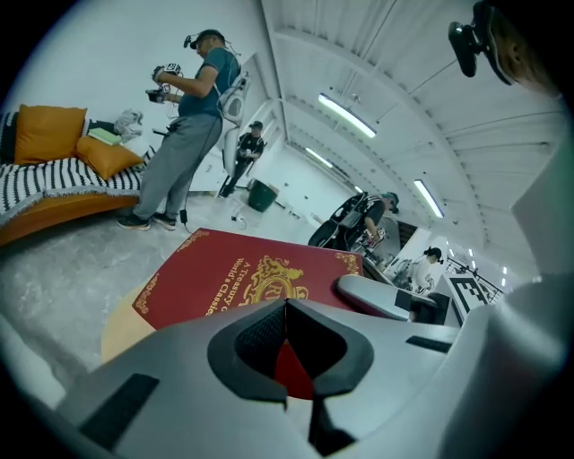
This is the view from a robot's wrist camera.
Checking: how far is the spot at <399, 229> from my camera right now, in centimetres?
About 434.6 cm.
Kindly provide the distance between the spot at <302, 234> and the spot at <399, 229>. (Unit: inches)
About 163.5 in.
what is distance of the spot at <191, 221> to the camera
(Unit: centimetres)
Close to 137.8 cm.
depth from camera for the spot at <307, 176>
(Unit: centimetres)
About 492.7 cm from the camera.
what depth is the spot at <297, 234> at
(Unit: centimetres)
331.2 cm, roughly.
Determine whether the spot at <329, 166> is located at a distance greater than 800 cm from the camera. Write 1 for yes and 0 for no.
0
